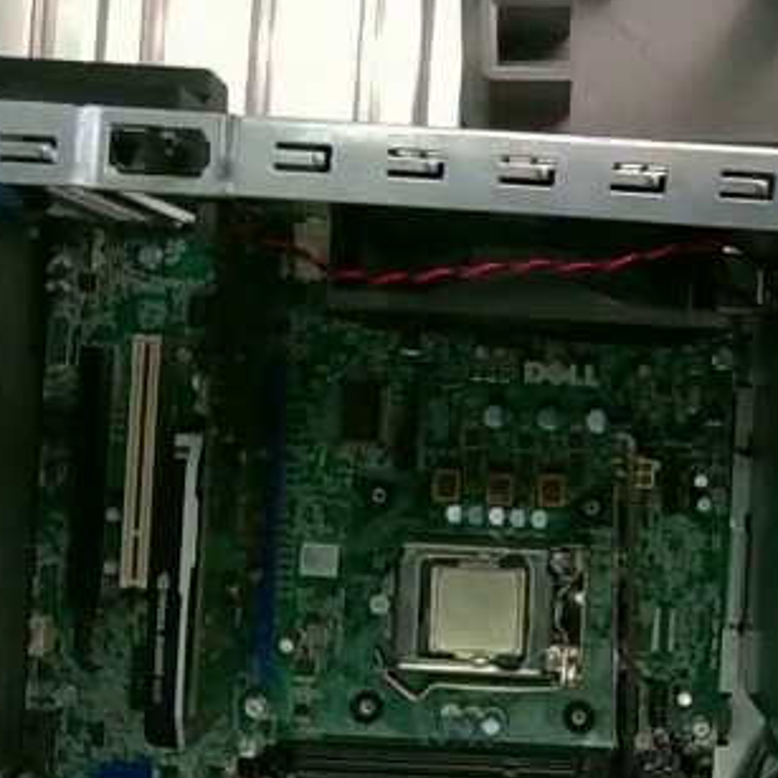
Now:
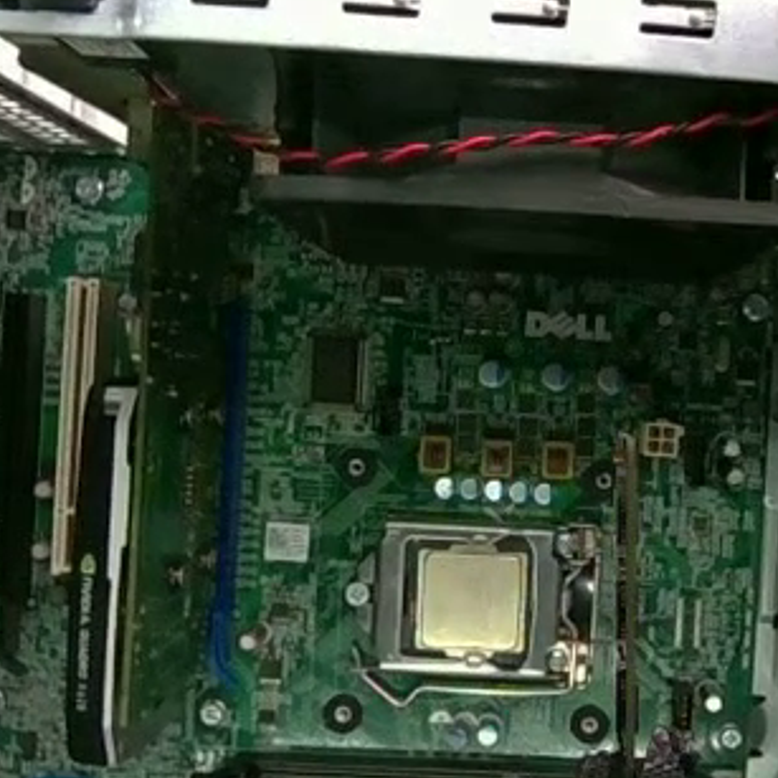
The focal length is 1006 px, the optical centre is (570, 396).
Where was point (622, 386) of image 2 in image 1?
[607, 426]
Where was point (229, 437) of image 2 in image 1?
[271, 470]
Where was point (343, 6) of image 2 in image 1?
[387, 171]
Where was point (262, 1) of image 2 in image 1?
[326, 167]
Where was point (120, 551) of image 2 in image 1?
[190, 570]
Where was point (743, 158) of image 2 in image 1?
[691, 278]
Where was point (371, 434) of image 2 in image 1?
[391, 467]
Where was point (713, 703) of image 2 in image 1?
[684, 698]
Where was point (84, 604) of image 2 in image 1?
[160, 614]
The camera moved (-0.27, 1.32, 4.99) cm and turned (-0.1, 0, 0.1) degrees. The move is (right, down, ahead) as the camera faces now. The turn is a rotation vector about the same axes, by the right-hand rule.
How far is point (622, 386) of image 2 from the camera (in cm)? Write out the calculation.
Match in image 1: (607, 426)
Lens distortion: small
With the camera's turn undone = (607, 426) rotated by (0.1, 0, -0.1) degrees = (607, 424)
Shift in y = 424 − 386 = 38 px
Pixels from centre = 424 − 396 = 28 px
Depth = (focal length × move down − pixels from centre × move ahead) ÷ shift = (1006 × 1.32 − 28 × 4.99) ÷ 38 = (1327.92 − 139.72) ÷ 38 = 1188.2 ÷ 38 = 31.3 cm
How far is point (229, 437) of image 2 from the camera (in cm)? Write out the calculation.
Match in image 1: (271, 470)
Lens distortion: small
With the camera's turn undone = (271, 470) rotated by (0.1, 0, -0.1) degrees = (271, 469)
Shift in x = 271 − 229 = 42 px
Pixels from centre = 271 − 570 = -299 px
Depth = (focal length × move right − pixels from centre × move ahead) ÷ shift = (1006 × (-0.27) − (-299) × 4.99) ÷ 42 = (-271.62 − (-1492.01)) ÷ 42 = 1220.39 ÷ 42 = 29.1 cm
